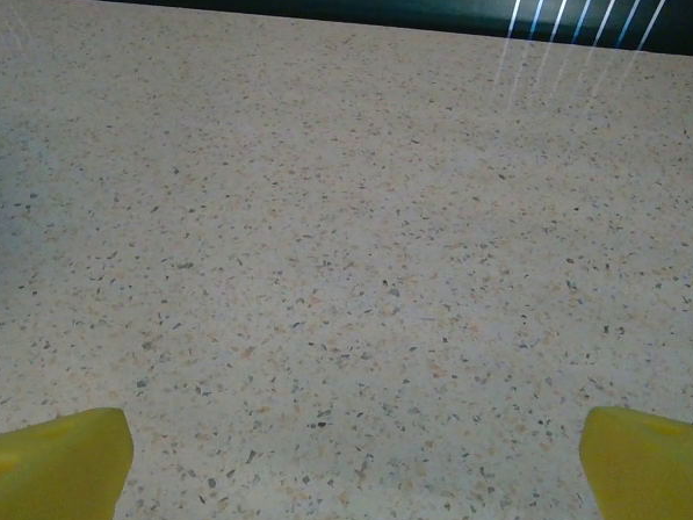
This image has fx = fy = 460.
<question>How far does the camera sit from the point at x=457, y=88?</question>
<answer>~328 mm.</answer>
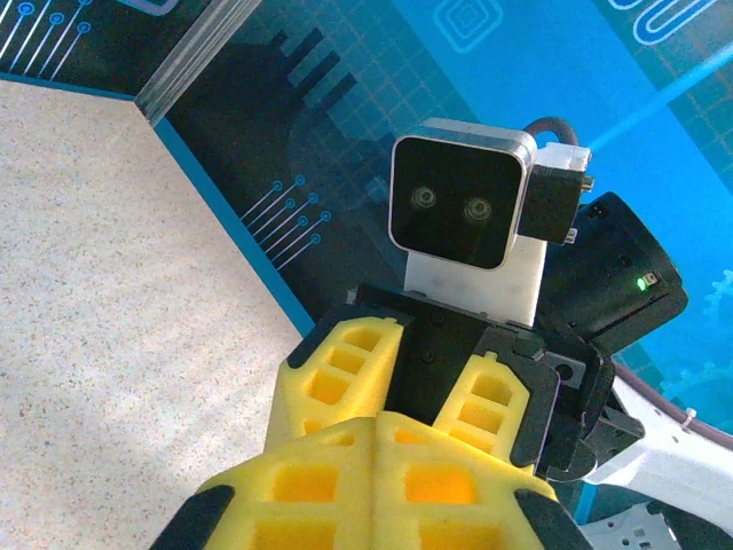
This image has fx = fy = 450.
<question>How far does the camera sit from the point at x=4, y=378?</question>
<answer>~364 mm.</answer>
